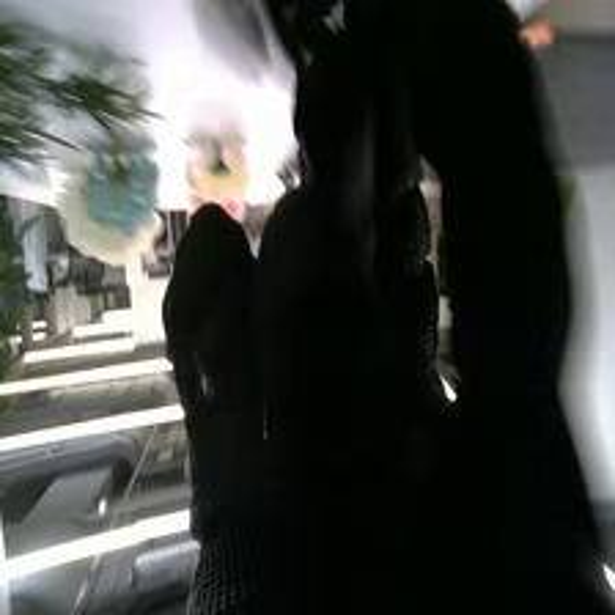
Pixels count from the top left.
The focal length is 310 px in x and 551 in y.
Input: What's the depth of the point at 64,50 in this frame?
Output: Estimated at 0.129 metres.
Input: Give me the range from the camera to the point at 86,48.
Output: Its depth is about 0.130 metres.
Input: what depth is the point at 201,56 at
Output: It's about 0.146 metres away.
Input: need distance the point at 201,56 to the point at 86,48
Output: Somewhere around 0.046 metres.
